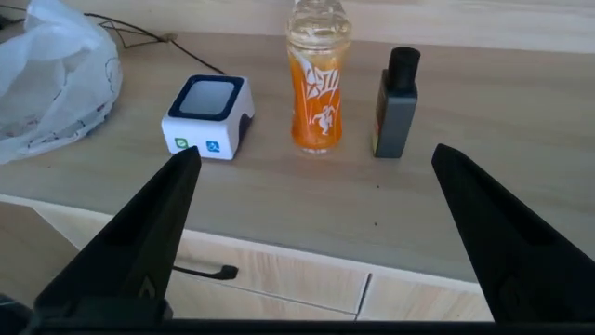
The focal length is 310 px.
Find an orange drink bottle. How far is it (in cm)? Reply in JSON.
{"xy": [319, 83], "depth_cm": 32.8}
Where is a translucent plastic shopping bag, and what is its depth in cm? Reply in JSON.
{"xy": [51, 79], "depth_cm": 56.7}
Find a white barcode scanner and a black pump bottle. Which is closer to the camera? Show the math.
White barcode scanner: at (208, 115), depth ≈ 38.9 cm
Black pump bottle: at (396, 105), depth ≈ 33.8 cm
Compare the depths: 33.8 < 38.9
Closer: black pump bottle
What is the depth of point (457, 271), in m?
0.31
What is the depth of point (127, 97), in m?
0.54
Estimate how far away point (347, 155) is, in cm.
41.7
